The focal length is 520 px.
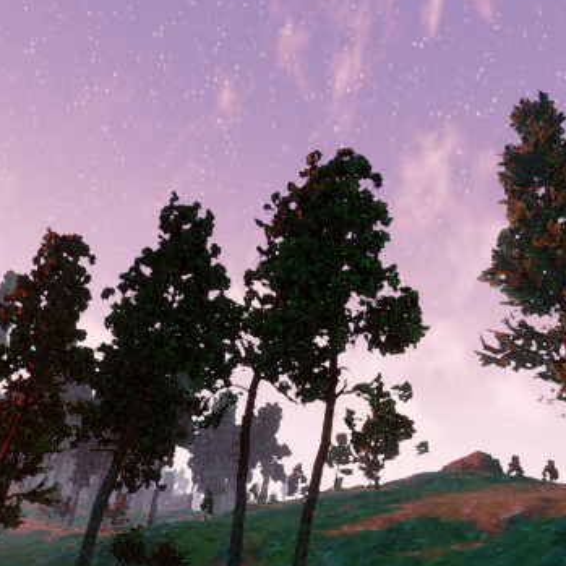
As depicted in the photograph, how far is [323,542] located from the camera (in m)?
46.2

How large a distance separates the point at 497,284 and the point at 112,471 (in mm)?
66790

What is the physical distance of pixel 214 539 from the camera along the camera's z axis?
51774 mm

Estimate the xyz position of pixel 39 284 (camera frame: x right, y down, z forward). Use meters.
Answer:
(-22.59, 0.21, 45.14)

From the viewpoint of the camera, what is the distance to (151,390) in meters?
41.3

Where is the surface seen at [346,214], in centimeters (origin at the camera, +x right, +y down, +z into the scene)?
(435, -488, 4055)

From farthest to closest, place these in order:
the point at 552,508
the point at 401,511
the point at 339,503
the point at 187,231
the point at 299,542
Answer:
the point at 339,503
the point at 401,511
the point at 552,508
the point at 187,231
the point at 299,542

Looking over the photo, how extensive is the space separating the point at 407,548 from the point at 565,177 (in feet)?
205

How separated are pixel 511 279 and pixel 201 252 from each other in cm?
5870

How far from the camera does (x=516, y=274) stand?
8349 centimetres

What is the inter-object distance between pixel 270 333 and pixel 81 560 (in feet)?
66.8

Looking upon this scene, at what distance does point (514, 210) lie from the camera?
286ft

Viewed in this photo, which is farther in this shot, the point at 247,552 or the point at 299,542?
the point at 247,552

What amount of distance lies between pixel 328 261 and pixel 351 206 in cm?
477

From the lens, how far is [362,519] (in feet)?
166

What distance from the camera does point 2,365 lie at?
39593 mm

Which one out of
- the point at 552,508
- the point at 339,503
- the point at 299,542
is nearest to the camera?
the point at 299,542

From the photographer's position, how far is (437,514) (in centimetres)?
4892

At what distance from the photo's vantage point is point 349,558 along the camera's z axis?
134 feet

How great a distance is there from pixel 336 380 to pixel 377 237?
34.5ft

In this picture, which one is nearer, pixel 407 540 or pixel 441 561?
pixel 441 561

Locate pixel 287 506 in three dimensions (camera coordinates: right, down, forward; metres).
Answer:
(0.30, 29.72, 67.16)

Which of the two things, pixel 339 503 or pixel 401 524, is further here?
pixel 339 503
